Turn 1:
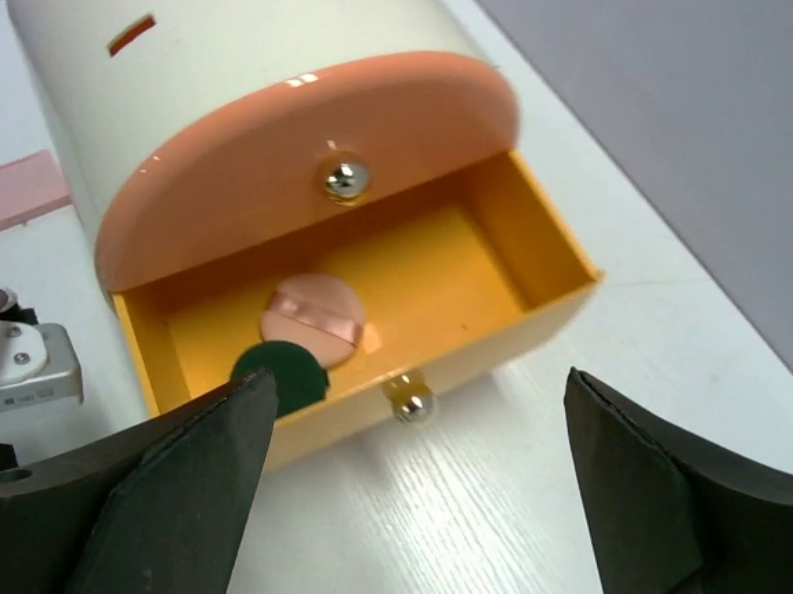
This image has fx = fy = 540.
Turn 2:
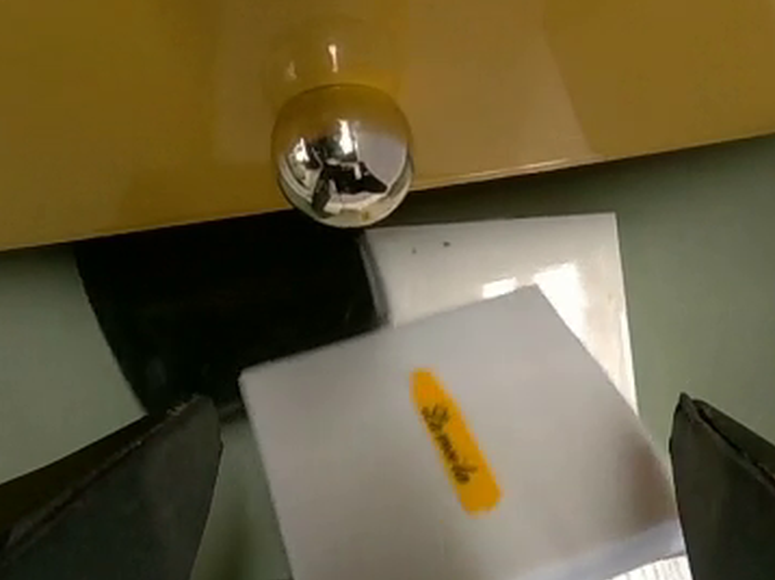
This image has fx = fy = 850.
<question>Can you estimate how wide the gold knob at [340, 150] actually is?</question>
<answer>2.2 cm</answer>
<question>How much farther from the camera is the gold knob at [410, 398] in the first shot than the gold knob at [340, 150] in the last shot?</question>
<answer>14.3 cm</answer>
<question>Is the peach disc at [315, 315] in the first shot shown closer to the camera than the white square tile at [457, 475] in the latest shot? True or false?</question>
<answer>false</answer>
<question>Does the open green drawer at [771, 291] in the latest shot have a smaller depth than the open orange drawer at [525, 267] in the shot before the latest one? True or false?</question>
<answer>true</answer>
